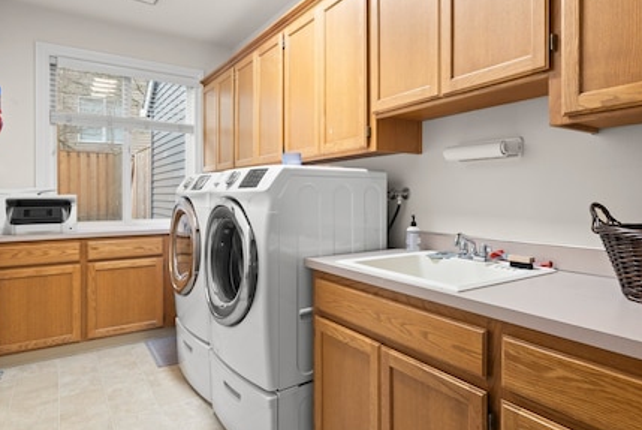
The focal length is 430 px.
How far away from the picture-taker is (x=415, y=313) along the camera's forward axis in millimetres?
1317

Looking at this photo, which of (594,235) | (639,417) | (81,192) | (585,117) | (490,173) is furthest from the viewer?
(81,192)

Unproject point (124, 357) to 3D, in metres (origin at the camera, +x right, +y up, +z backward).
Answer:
(-1.39, -1.02, -3.15)

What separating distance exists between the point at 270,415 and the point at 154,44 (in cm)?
352

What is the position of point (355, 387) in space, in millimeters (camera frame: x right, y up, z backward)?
(133, -643, -1587)

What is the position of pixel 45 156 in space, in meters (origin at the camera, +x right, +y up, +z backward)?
(-2.22, 0.47, -3.60)

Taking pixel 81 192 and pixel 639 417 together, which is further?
pixel 81 192

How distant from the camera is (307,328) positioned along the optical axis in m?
1.90

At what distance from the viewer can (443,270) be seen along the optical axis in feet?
6.15

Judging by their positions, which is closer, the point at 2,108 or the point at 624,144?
the point at 624,144

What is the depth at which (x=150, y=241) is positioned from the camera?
344 centimetres

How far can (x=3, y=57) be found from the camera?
346cm

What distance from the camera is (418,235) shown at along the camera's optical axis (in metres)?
2.12

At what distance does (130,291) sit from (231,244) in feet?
5.12

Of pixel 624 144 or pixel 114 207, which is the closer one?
pixel 624 144

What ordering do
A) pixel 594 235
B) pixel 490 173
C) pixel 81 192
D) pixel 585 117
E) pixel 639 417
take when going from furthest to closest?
1. pixel 81 192
2. pixel 490 173
3. pixel 594 235
4. pixel 585 117
5. pixel 639 417

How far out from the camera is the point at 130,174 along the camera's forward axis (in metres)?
4.03

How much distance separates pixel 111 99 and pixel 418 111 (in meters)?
3.18

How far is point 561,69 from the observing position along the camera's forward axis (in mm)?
1243

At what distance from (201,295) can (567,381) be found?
6.40 ft

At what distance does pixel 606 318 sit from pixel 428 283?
470mm

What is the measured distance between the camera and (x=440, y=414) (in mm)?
1243

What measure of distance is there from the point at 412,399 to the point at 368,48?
5.01ft
